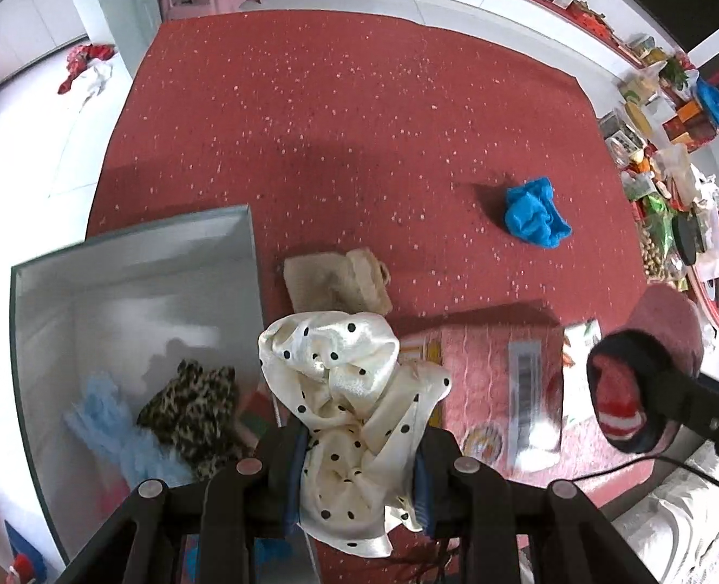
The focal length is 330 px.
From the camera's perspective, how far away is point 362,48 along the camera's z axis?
361 mm

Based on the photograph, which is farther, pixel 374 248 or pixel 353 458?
pixel 374 248

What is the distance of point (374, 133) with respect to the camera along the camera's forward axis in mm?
331

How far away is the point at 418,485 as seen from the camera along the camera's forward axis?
0.249 ft

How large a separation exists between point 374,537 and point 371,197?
28.7 centimetres

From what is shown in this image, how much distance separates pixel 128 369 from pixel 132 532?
0.788 ft

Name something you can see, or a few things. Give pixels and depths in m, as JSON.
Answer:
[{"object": "grey bin", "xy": [131, 253], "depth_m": 0.194}, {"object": "red table", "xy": [336, 111], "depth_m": 0.329}, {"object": "blue cloth", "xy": [536, 212], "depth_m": 0.300}, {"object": "leopard-print cloth", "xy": [192, 409], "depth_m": 0.198}, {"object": "cream polka-dot scarf", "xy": [349, 394], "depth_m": 0.093}, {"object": "beige cloth", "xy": [336, 281], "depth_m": 0.247}]

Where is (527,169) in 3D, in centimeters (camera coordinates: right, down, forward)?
(21.3, -16.0, 36.7)

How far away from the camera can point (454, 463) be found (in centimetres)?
7.5

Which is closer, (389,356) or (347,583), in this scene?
(389,356)

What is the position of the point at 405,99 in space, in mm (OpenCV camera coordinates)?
(56, -234, 352)

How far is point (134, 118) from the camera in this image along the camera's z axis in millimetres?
283

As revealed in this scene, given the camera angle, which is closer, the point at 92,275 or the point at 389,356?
the point at 389,356

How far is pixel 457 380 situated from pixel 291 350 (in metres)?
0.080

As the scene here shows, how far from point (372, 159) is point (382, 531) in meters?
0.321

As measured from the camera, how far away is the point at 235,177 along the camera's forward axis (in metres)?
0.292

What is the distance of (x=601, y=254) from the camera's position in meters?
0.370

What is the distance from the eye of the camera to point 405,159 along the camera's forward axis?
1.086 ft
